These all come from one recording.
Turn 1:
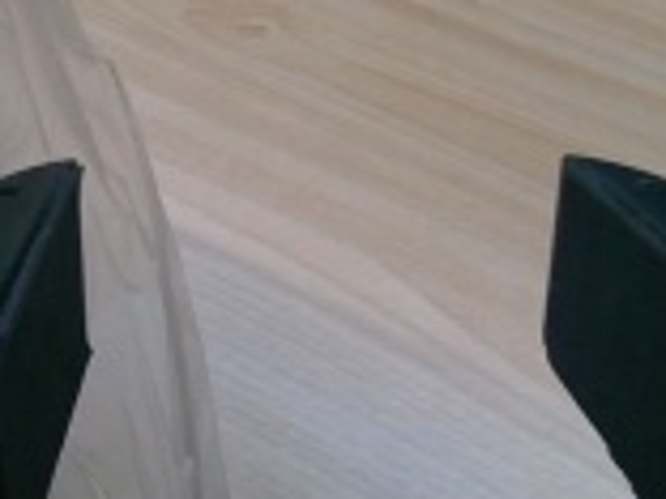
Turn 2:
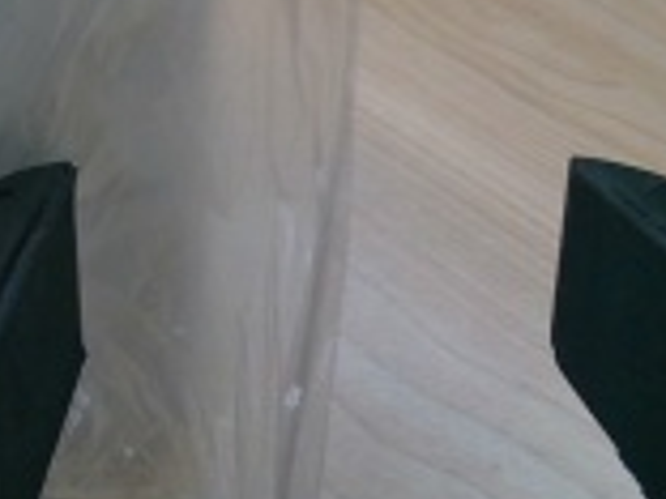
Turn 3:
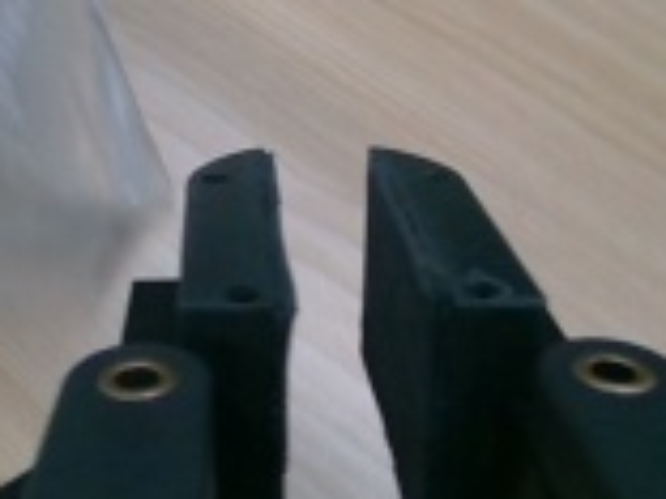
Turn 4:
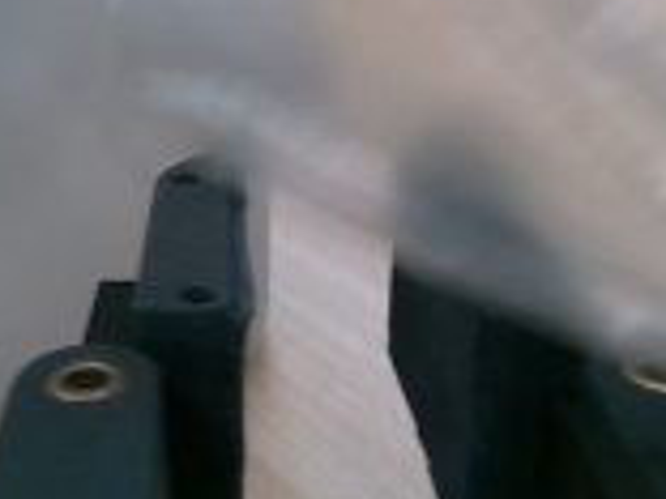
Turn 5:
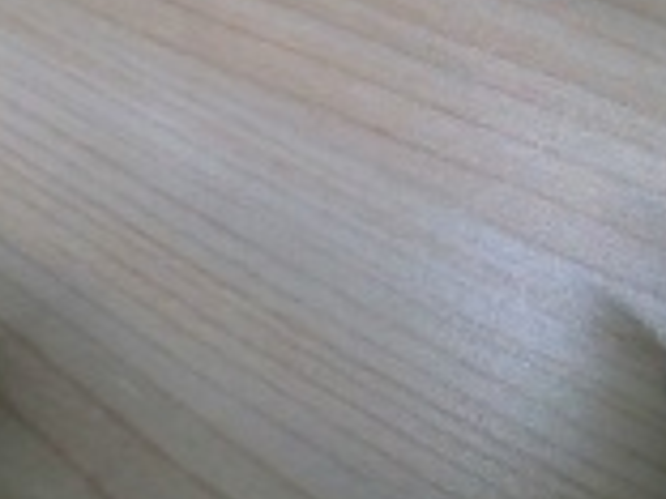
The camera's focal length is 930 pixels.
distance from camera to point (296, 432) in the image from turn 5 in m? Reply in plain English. That's 0.103 m.
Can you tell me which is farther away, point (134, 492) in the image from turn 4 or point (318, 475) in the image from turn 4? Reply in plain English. Point (318, 475) in the image from turn 4 is further.
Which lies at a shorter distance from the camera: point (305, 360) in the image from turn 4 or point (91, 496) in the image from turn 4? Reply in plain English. Should be point (91, 496) in the image from turn 4.
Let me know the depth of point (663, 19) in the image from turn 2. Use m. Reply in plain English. I'd say 0.281 m.
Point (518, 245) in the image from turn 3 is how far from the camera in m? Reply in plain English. Maybe 0.266 m.
